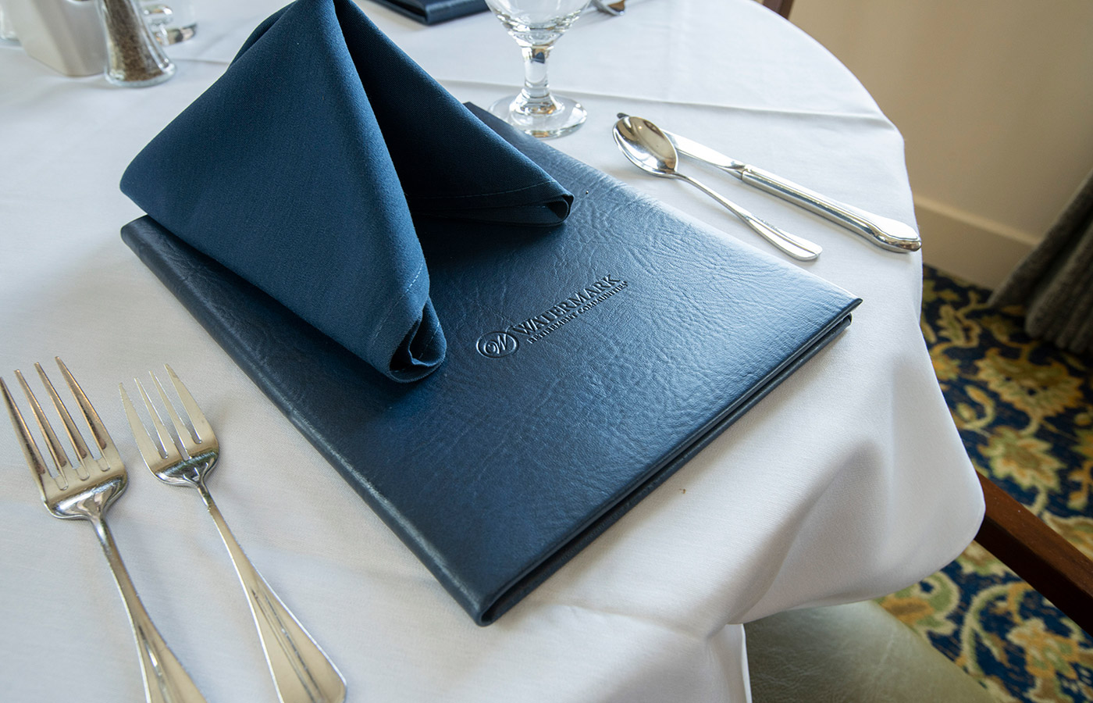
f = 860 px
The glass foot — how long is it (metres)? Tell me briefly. I make the glass foot about 0.063 m.
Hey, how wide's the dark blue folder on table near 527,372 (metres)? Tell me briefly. About 0.244 m, judging by the image.
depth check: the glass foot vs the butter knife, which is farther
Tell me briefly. The glass foot is further.
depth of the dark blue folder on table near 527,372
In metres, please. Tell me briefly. Close to 0.360 m.
